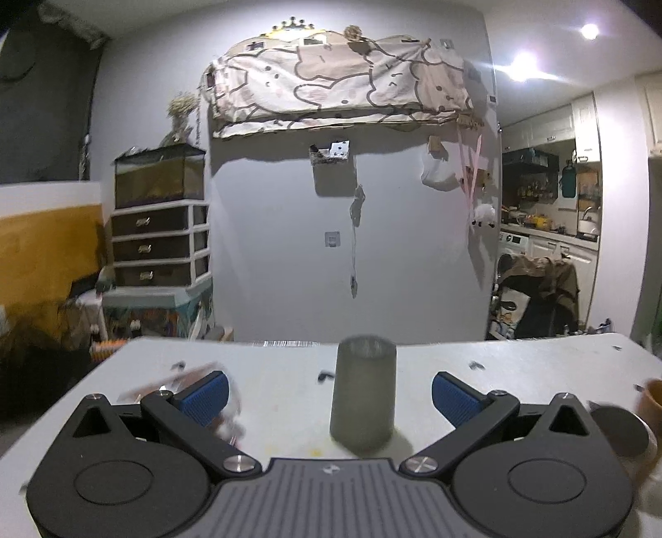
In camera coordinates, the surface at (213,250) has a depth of 115.6 centimetres.
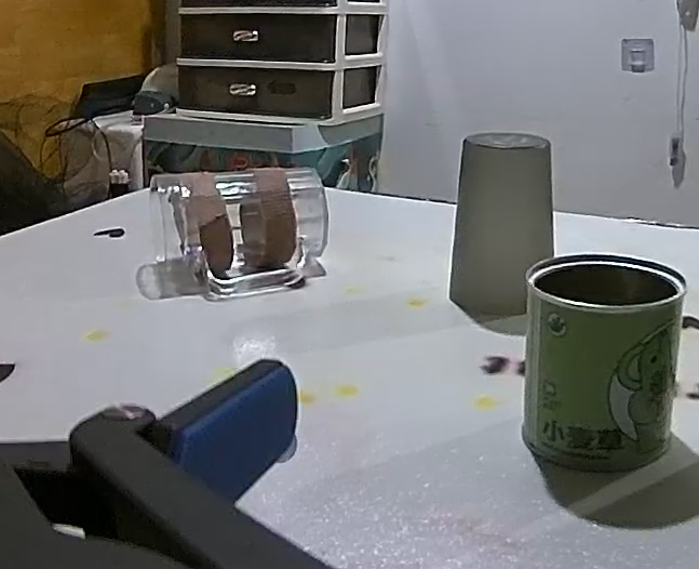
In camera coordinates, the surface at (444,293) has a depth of 59.4 centimetres.
